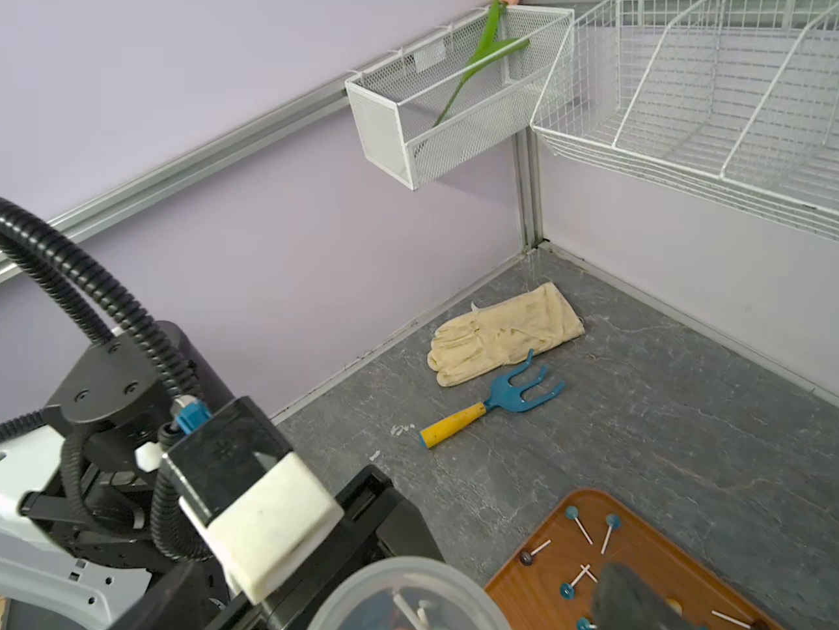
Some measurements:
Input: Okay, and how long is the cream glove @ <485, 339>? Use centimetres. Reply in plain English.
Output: It's about 24.3 centimetres long.
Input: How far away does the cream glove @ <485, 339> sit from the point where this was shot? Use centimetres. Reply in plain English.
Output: It's about 72.7 centimetres away.
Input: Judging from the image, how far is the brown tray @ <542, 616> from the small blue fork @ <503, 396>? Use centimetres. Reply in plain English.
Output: About 27.1 centimetres apart.
